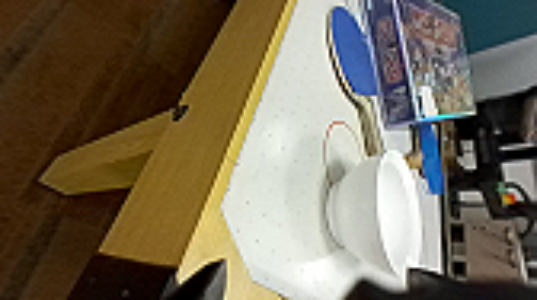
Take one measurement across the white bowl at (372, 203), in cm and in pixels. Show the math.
Real size: about 11.6 cm
Endpoints: (364, 162), (385, 269)
Apparent size = sqrt((385 - 364)^2 + (269 - 162)^2) = 109 px
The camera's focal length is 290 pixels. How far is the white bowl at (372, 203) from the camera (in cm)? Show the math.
Distance = focal length * real size / apparent size = 290 * 11.6 / 109 = 30.9 cm
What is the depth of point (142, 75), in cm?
106.0
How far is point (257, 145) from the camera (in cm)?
29.4
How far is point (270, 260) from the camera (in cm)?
27.9
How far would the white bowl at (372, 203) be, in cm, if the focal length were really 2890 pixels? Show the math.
Distance = focal length * real size / apparent size = 2890 * 11.6 / 109 = 307.6 cm
